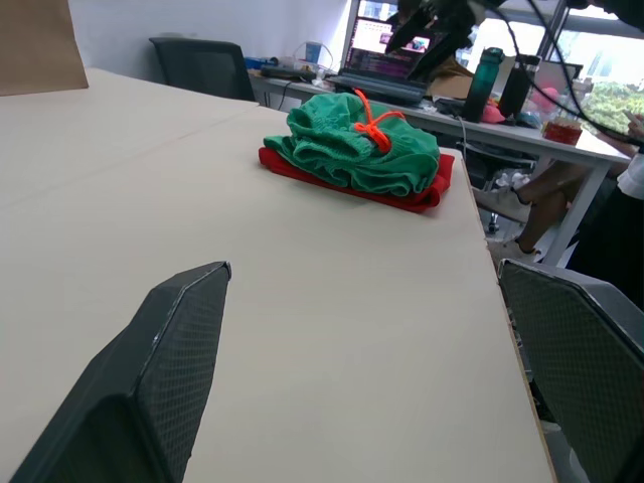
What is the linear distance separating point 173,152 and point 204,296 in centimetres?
42.4

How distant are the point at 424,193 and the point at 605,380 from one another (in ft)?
1.26

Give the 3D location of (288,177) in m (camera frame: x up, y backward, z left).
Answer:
(0.073, -0.458, 0.037)

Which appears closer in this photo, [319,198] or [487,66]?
[319,198]

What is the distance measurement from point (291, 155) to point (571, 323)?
1.359 feet

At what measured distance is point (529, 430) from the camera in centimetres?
20.0

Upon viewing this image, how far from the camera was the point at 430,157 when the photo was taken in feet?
1.40

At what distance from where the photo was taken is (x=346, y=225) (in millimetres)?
367

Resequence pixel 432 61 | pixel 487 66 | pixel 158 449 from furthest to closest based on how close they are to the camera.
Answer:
pixel 487 66 → pixel 432 61 → pixel 158 449

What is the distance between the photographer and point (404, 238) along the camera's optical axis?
36.8 cm

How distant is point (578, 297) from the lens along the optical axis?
71mm

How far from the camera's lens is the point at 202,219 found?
326 mm

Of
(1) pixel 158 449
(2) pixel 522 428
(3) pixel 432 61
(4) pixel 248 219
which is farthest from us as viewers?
(3) pixel 432 61

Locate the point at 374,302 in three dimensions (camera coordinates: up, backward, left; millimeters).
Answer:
(-42, -269, -37)

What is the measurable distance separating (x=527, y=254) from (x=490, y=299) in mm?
1501

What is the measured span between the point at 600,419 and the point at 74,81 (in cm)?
81.3

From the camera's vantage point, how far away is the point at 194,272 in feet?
0.29

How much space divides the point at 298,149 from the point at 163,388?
392mm

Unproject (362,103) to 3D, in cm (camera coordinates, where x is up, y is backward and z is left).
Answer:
(18.8, -54.0, -5.8)

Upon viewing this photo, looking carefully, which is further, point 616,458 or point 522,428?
point 522,428

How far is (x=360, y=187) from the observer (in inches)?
17.32

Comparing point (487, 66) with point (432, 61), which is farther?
point (487, 66)

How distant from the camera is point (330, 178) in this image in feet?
1.48
